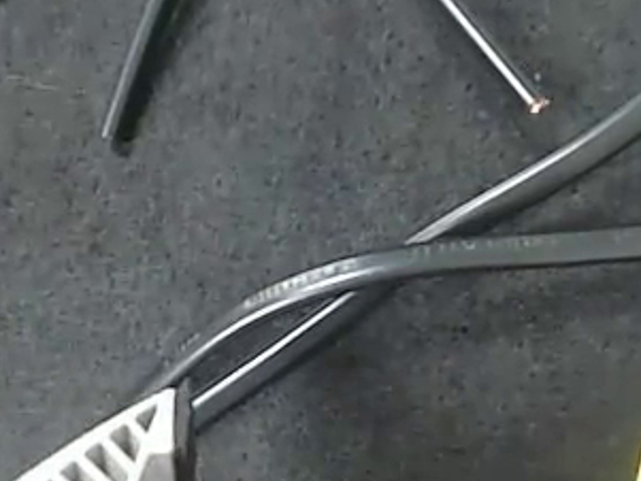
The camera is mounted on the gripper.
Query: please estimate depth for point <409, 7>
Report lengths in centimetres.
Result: around 14.9 cm
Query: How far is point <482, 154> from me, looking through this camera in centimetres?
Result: around 14.4 cm
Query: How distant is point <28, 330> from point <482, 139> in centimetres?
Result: around 7.6 cm
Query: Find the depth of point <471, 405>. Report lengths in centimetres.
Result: around 13.9 cm
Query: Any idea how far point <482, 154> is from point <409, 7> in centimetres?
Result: around 2.5 cm
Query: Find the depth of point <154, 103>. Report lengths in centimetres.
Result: around 15.3 cm
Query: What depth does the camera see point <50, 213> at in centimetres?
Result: around 15.3 cm
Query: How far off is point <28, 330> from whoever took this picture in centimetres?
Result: around 15.1 cm
